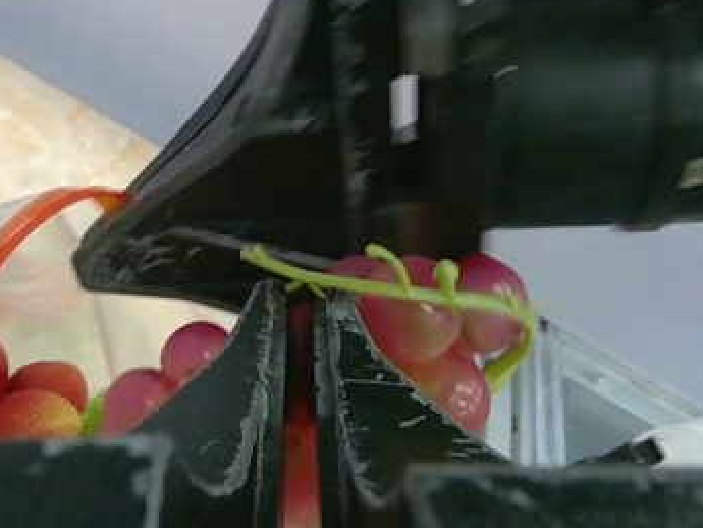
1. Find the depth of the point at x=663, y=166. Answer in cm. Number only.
16
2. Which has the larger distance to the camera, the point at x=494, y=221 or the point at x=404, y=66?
point at x=494, y=221
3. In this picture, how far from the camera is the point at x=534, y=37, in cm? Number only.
15
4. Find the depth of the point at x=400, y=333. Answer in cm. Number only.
15
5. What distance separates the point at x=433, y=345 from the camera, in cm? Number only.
15
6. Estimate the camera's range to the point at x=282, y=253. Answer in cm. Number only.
18
